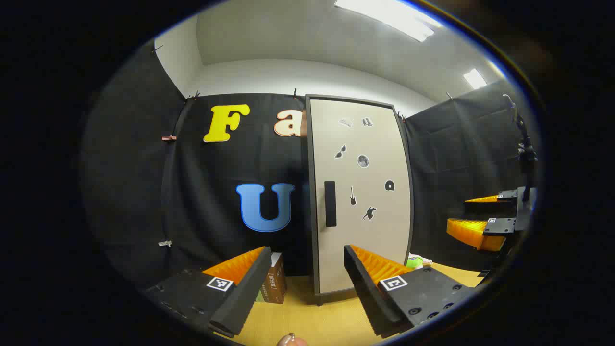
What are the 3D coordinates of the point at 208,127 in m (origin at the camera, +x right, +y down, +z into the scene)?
(-0.646, -0.357, 0.817)

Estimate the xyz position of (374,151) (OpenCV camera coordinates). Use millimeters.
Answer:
(248, -99, 522)

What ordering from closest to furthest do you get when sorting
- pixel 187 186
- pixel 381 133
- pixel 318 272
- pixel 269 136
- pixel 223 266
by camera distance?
1. pixel 223 266
2. pixel 318 272
3. pixel 381 133
4. pixel 187 186
5. pixel 269 136

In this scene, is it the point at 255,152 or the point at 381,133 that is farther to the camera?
the point at 255,152

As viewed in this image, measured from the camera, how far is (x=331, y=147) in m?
0.50

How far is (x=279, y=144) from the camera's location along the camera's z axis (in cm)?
95.4

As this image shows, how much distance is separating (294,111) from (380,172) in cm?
79.5

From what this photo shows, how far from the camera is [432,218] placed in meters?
0.84

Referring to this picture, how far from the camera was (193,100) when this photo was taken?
2.591 feet

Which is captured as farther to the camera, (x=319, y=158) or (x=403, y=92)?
(x=403, y=92)

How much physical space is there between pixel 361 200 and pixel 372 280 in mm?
436

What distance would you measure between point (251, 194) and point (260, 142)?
376 mm

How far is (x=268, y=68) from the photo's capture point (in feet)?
3.56

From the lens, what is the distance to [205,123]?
0.81 meters

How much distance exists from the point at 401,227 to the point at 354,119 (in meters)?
0.51

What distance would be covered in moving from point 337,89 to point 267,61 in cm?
79.6

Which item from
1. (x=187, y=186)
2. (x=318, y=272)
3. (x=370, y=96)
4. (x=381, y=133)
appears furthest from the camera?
(x=370, y=96)

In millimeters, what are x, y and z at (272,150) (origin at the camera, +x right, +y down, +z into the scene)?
(-212, -172, 930)

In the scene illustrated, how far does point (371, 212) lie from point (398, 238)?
0.19 m

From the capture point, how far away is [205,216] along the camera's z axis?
28.36 inches

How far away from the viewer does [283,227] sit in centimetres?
85.6

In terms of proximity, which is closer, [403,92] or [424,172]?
[424,172]

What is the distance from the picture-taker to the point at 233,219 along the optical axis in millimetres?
776
